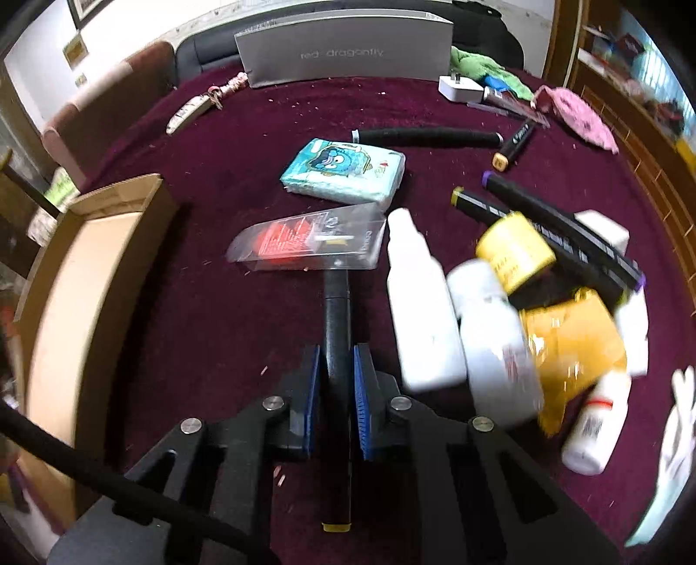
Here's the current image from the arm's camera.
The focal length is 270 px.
In this photo, of the spot at pixel (319, 181) and the spot at pixel (547, 341), the one closer to the camera is the spot at pixel (547, 341).
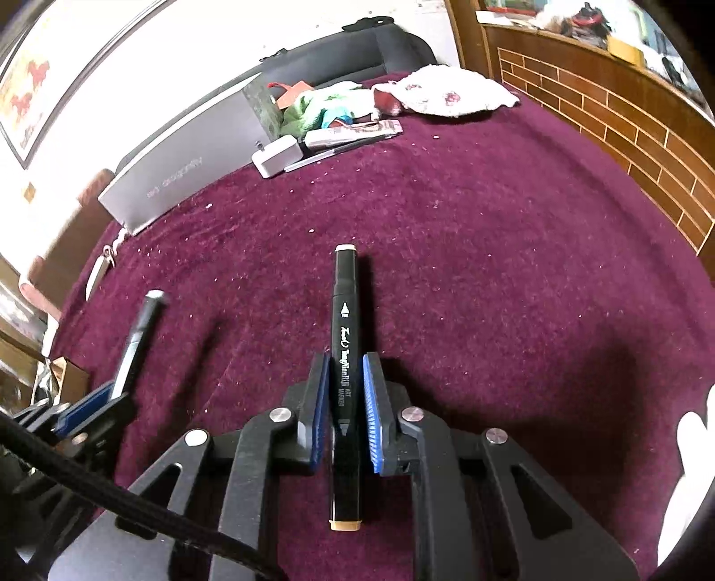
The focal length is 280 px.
In this photo, of the spot at pixel (284, 147) and the spot at pixel (200, 417), the one closer to the camera is the spot at pixel (200, 417).
